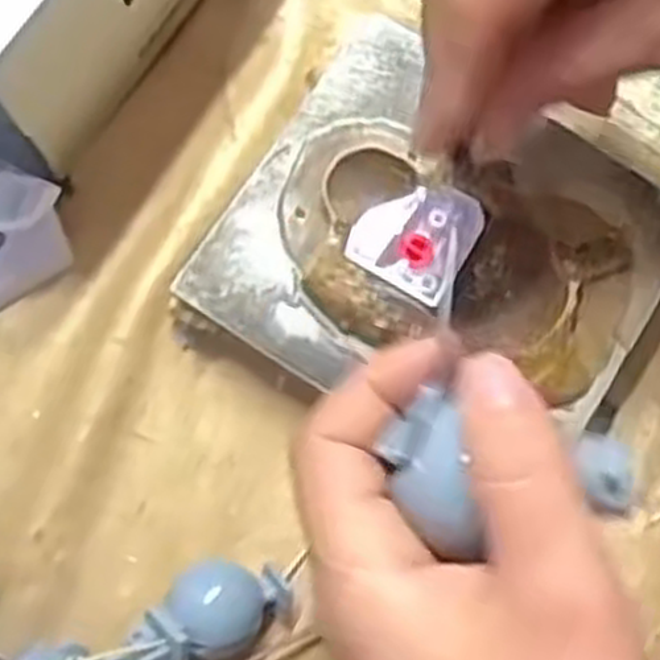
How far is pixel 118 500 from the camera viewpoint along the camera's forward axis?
30.1cm

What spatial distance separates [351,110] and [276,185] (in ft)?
0.103

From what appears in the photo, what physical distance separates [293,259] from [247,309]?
0.019m

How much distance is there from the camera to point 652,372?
30.3 cm

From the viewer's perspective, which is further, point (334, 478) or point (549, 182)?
point (549, 182)

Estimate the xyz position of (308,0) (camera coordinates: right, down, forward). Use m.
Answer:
(-0.007, -0.105, 0.324)

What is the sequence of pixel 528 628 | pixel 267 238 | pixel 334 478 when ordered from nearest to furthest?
pixel 528 628 → pixel 334 478 → pixel 267 238

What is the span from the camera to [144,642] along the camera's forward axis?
0.273 metres

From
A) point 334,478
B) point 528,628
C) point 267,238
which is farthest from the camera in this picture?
point 267,238

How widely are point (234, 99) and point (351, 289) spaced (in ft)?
0.276

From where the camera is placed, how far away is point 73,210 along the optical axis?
1.042 ft

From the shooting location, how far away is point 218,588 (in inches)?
11.01

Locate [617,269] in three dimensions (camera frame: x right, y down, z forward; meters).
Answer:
(0.081, -0.017, 0.284)

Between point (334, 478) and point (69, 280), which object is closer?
point (334, 478)

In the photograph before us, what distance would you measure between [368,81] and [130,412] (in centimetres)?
11.8

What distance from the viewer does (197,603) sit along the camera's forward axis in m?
0.276

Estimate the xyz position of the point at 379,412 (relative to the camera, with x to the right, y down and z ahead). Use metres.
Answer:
(0.011, 0.018, 0.228)

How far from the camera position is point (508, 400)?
0.206 metres

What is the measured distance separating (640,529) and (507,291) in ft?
0.257

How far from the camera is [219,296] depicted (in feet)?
0.945

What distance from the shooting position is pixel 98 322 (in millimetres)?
310

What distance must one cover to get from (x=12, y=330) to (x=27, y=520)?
0.179ft
